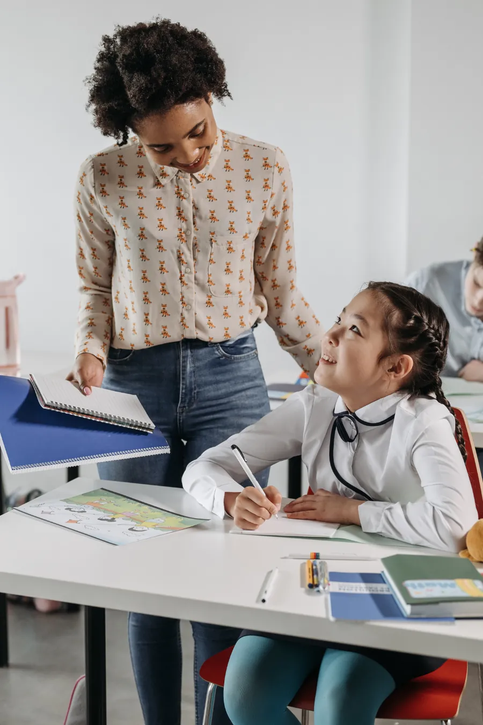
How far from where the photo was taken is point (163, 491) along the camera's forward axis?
4.81 ft

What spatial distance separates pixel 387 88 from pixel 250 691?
231cm

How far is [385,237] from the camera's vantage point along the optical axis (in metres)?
2.89

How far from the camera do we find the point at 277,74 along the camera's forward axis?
2863 millimetres

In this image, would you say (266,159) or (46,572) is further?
(266,159)

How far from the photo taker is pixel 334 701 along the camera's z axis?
43.4 inches

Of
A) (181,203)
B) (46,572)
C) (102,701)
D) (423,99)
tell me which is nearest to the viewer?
(46,572)

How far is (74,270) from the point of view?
3242 millimetres

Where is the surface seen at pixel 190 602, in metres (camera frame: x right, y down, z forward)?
(-0.07, 0.32, 1.01)

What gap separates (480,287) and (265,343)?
88cm

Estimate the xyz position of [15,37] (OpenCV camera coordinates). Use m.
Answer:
(-0.94, -1.36, 3.13)

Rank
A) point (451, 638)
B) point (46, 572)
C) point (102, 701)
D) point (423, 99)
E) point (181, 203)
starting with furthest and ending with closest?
point (423, 99) → point (181, 203) → point (102, 701) → point (46, 572) → point (451, 638)

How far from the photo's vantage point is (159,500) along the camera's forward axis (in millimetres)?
1410

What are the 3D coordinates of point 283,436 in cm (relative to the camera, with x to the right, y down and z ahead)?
(8, 15, 149)

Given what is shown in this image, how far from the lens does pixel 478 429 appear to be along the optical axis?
70.5 inches

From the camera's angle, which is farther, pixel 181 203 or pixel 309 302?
pixel 309 302

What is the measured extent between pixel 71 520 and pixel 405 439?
60 centimetres

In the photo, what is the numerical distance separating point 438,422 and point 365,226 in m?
1.69

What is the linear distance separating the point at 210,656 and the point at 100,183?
0.99 m

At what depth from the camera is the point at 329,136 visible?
2.85 meters

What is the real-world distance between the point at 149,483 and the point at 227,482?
266 millimetres

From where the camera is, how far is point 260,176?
1572mm

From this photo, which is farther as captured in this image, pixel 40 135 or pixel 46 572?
pixel 40 135
